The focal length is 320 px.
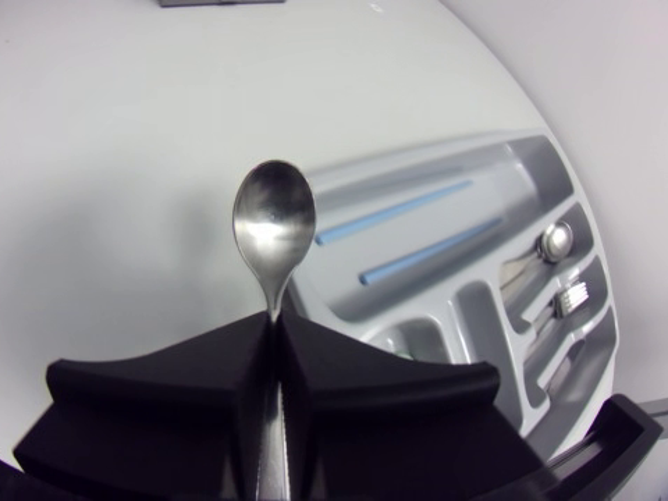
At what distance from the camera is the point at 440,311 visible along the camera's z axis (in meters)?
0.17

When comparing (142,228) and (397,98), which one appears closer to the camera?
(142,228)

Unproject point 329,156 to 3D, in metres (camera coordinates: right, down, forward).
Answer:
(-0.002, -0.069, 0.225)

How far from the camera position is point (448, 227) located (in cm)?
25.1

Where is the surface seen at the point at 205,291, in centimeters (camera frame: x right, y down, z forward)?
(-7.1, 2.4, 16.5)

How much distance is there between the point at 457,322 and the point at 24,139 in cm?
34.0

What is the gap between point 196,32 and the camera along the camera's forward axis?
0.22m

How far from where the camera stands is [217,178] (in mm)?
187

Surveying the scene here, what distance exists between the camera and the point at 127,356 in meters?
0.14

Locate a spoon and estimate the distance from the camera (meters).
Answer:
[273,221], 0.100 meters

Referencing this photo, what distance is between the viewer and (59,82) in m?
0.15

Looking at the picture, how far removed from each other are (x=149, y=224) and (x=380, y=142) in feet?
0.62

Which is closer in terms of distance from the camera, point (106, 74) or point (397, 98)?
point (106, 74)

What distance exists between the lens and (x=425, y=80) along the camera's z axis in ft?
1.04

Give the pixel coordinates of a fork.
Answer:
(569, 295)

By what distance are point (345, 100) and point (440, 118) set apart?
0.11m

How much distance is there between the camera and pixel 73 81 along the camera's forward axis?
0.521 ft

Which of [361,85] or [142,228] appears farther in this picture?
[361,85]

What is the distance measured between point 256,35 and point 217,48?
0.147 ft
